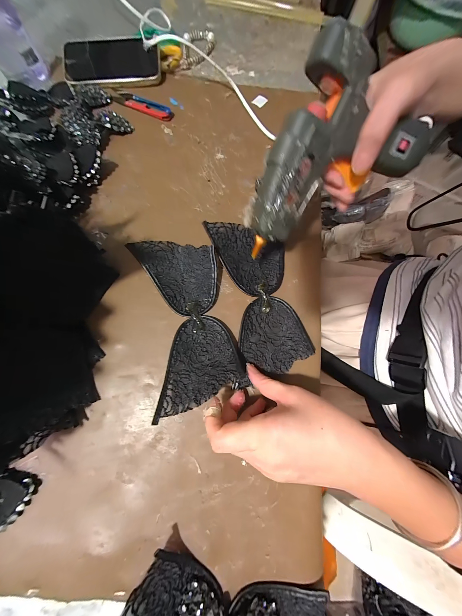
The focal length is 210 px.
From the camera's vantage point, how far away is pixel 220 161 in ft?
1.056

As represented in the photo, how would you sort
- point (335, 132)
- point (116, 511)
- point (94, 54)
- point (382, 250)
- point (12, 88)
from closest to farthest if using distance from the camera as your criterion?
point (335, 132) → point (116, 511) → point (12, 88) → point (94, 54) → point (382, 250)

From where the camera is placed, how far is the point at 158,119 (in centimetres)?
33.9

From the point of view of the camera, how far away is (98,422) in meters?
0.229

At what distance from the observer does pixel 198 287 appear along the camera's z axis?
267 millimetres

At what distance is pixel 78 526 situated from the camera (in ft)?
0.659

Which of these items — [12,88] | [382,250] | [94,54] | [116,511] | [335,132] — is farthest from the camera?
[382,250]

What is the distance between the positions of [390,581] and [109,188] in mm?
607

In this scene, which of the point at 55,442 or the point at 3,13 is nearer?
the point at 55,442

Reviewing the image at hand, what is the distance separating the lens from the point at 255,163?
12.71 inches

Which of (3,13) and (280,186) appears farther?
(3,13)

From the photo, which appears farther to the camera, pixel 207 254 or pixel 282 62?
pixel 282 62

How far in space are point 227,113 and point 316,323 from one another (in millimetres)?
369

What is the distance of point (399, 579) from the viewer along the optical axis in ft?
0.775

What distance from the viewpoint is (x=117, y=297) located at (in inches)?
10.37

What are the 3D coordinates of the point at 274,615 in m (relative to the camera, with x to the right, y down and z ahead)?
(0.039, 0.272, 0.185)

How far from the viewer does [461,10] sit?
0.576 meters

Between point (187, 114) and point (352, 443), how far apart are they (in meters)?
0.490

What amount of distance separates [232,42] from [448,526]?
0.727 meters

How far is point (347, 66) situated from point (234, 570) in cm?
44.2

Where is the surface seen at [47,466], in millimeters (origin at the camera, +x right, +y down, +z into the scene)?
(-191, 165, 217)

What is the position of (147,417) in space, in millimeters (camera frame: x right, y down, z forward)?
(-91, 120, 228)

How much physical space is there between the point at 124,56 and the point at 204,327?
0.500m
